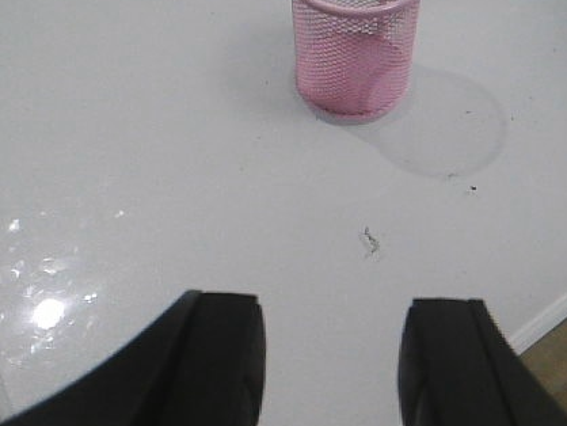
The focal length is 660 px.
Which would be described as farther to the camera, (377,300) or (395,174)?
(395,174)

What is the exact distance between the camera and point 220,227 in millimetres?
410

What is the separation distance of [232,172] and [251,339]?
332 millimetres

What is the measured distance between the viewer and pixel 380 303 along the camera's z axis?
37.7 cm

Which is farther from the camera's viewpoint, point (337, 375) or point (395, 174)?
point (395, 174)

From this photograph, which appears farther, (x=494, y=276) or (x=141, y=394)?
(x=494, y=276)

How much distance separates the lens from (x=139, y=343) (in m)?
0.10

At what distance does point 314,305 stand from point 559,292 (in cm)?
14.1

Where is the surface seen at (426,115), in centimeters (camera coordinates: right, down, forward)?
(9.7, -6.6, 44.5)

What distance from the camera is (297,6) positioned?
0.38 m

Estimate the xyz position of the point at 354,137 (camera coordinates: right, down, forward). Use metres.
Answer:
(0.047, -0.050, 0.438)

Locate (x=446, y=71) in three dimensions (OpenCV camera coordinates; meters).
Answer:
(0.116, -0.101, 0.464)

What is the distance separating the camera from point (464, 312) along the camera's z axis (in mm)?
109

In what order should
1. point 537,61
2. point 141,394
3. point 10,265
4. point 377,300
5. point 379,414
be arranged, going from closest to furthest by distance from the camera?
point 141,394 → point 379,414 → point 377,300 → point 10,265 → point 537,61

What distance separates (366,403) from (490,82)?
242 millimetres

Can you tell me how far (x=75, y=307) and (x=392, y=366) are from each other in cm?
18.1

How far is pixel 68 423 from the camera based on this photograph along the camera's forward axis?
3.08 inches

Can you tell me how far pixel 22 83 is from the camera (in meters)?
0.48

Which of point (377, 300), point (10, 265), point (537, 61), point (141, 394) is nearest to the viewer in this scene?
point (141, 394)

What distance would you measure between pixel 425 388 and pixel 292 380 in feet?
0.89

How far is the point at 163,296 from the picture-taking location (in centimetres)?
38.9

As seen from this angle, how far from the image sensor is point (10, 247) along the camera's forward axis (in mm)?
413

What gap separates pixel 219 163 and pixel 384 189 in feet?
0.36
